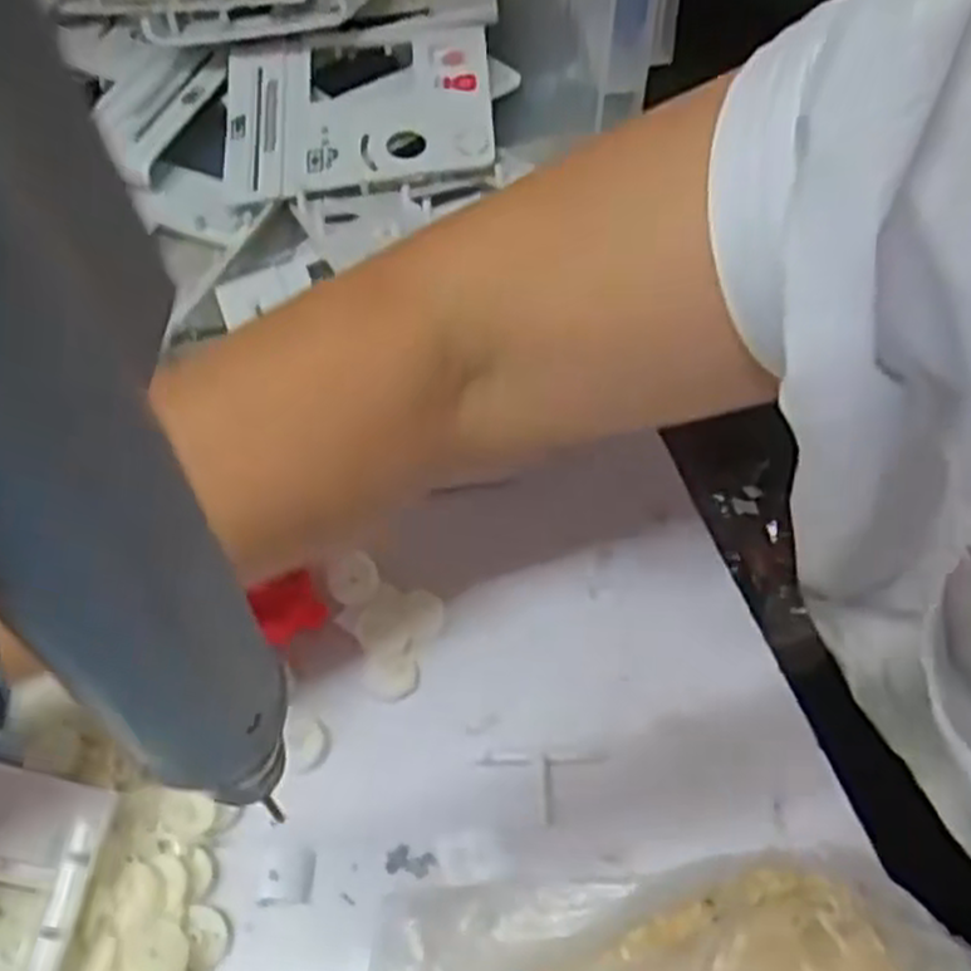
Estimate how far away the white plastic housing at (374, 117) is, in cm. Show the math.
Edge pixels: (226, 126), (491, 102)
Physical size ≈ 14.4 cm
Apparent size = sqrt((491 - 226)^2 + (126 - 102)^2) = 266 px
Focal length ≈ 960 px
Depth = focal length * physical size / apparent size = 960 * 14.4 / 266 = 52.0 cm
